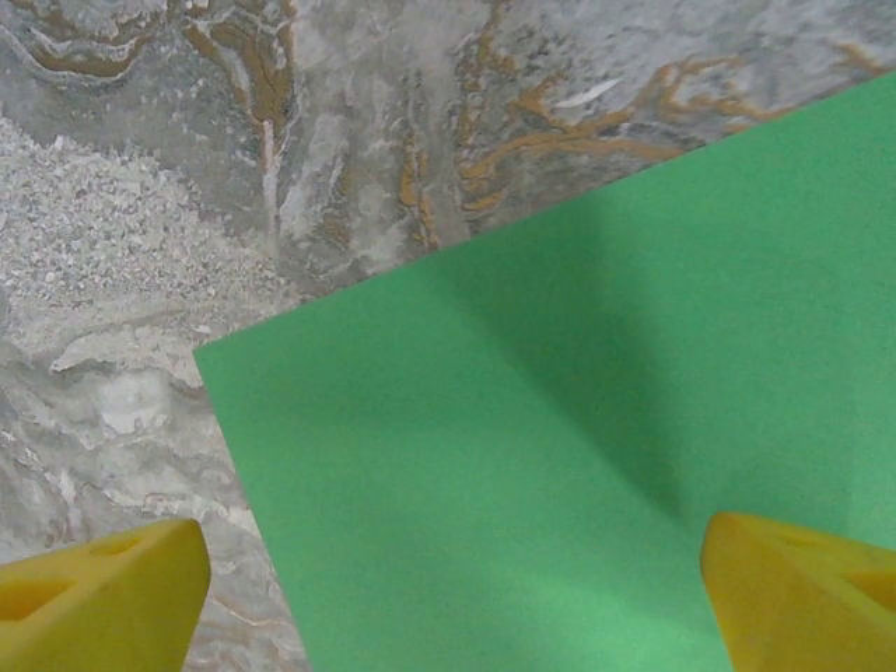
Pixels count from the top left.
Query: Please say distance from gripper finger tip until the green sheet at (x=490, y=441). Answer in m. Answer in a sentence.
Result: The distance separating the green sheet from the fingertips is 0.021m.
